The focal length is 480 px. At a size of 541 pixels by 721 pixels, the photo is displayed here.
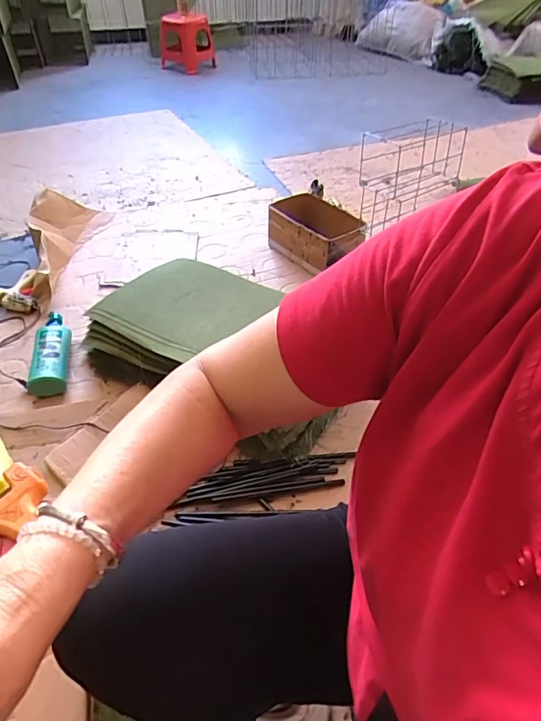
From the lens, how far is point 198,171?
2.00 metres

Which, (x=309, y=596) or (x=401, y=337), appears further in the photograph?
(x=309, y=596)

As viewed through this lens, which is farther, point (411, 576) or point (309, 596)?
point (309, 596)

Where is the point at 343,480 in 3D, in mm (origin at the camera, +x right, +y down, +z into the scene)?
(147, 244, 968)

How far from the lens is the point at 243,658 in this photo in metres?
0.44

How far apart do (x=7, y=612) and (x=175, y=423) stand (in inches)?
5.89

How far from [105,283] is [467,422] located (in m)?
1.33

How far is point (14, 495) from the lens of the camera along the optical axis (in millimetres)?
529

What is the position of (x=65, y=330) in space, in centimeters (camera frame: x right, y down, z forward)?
(-51.6, -7.5, 120.8)

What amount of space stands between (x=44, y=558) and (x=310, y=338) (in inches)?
7.97

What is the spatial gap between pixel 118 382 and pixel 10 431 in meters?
0.24

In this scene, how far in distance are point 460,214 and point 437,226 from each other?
0.01m

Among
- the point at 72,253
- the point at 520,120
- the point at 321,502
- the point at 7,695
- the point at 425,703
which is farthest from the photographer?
the point at 520,120

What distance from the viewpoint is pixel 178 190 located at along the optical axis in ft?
6.21

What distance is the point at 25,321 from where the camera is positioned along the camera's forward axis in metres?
1.30

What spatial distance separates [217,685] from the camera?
1.410 feet

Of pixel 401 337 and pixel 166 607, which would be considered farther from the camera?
pixel 166 607

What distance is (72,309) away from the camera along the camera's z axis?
52.21 inches

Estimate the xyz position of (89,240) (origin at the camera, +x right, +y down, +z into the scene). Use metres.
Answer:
(-0.602, -0.398, 1.596)

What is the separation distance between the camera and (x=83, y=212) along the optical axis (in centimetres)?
163.1

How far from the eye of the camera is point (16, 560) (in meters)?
0.26

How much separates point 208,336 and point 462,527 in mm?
861

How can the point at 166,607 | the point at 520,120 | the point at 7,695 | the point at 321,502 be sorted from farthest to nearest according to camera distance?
the point at 520,120
the point at 321,502
the point at 166,607
the point at 7,695
